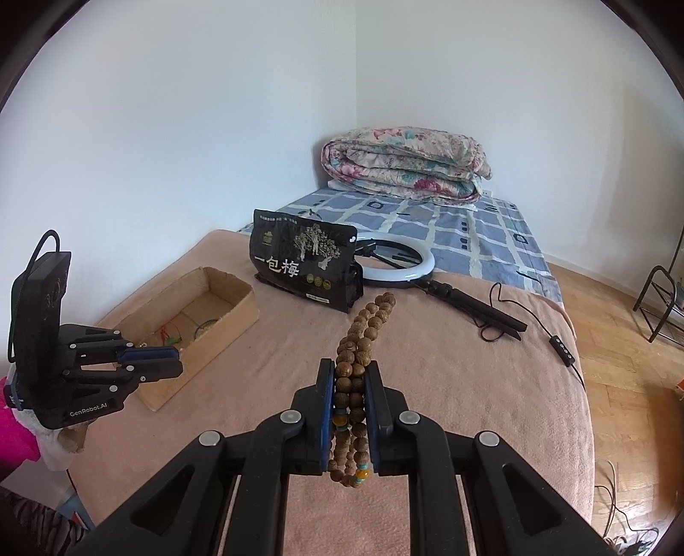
<question>Which has the larger depth value, the point at 257,439 or the point at 404,224? Reply in plain English.</question>
<answer>The point at 404,224 sits farther back.</answer>
<question>I'd like to know the distance between the point at 448,339 and the point at 257,439. Answer in inches. Reply in plain English.</question>
<answer>Estimated: 15.5in.</answer>
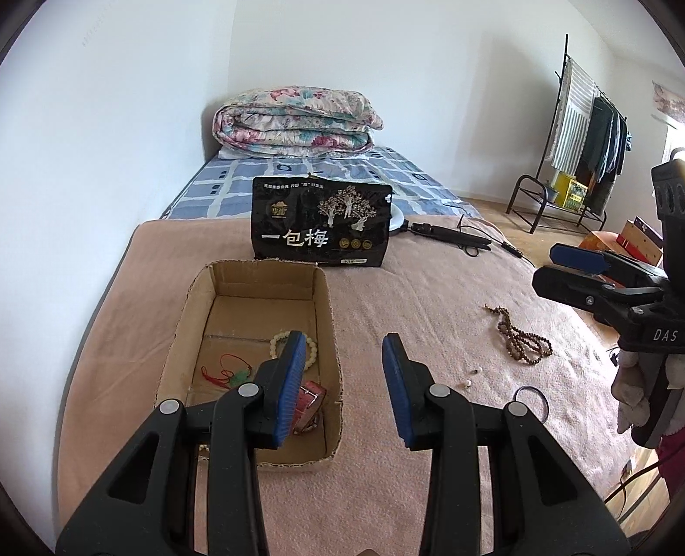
<question>Which has the larger depth value, the point at 219,481 or the point at 522,170? Reply in plain English.</question>
<answer>The point at 522,170 sits farther back.</answer>
<question>I'd like to know the distance between the point at 477,154 and the point at 522,170. Answer in inches. Reply in plain English.</question>
<answer>Estimated: 22.3in.</answer>
